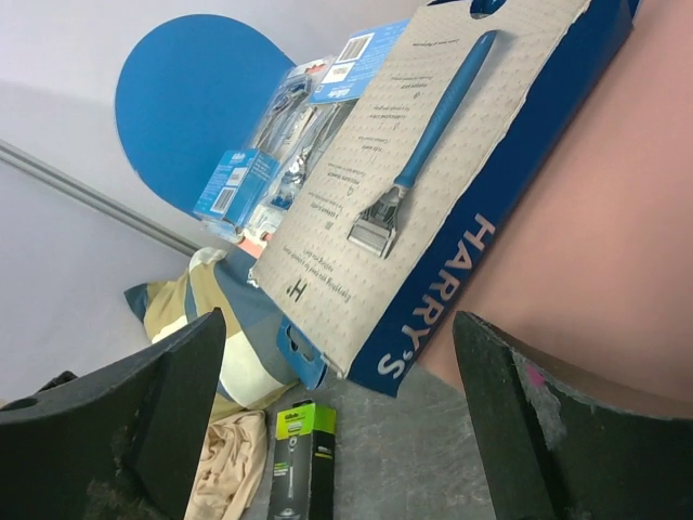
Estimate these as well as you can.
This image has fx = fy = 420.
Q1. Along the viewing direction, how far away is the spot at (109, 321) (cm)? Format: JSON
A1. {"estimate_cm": 93}

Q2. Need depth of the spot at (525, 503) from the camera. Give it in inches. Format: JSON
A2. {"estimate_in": 4}

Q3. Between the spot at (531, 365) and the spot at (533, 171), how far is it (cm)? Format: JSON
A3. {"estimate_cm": 11}

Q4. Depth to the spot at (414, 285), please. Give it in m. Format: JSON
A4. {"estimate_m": 0.16}

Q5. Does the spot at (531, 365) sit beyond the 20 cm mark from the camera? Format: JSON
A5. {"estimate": false}

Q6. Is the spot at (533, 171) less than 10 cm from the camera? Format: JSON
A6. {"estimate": false}

